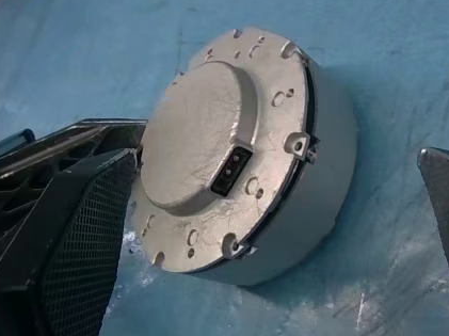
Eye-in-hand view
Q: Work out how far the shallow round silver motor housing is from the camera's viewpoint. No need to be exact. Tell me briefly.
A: Estimated at 5 inches.
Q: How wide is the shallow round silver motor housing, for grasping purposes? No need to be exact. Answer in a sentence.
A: That'd be about 3 inches.
